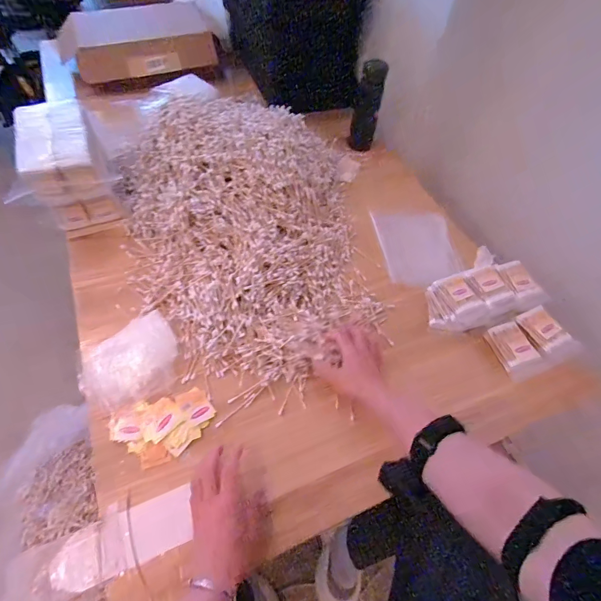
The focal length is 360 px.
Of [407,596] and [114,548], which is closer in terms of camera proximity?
[407,596]

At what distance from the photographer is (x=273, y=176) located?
669 mm

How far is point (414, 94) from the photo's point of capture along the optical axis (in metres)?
0.828

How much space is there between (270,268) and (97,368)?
306mm

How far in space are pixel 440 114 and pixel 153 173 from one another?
64.0 centimetres

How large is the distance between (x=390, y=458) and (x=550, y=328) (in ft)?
1.107

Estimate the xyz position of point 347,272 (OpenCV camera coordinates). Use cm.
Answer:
(8.9, -5.4, 67.7)

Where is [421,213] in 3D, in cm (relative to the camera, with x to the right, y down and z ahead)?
(26.0, -18.7, 76.3)

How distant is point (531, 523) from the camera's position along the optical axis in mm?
295

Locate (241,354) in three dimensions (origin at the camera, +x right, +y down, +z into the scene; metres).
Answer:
(-0.094, 0.085, 0.565)

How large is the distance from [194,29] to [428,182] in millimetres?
824

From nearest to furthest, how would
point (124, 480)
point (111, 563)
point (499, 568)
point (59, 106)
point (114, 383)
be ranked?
point (499, 568), point (111, 563), point (124, 480), point (114, 383), point (59, 106)

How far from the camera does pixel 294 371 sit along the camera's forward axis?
1.824ft

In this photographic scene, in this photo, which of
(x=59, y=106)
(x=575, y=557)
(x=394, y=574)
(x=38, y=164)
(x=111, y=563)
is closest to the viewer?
(x=575, y=557)

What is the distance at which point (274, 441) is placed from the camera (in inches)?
20.51

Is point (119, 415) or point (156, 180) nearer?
point (119, 415)

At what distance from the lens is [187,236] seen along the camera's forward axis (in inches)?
25.33

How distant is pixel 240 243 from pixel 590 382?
61.4cm

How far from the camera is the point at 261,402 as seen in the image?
1.764 feet

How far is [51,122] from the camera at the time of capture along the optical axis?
2.077 feet

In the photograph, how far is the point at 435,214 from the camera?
2.474 ft

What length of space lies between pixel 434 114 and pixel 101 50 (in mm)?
872

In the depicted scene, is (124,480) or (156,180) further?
(156,180)
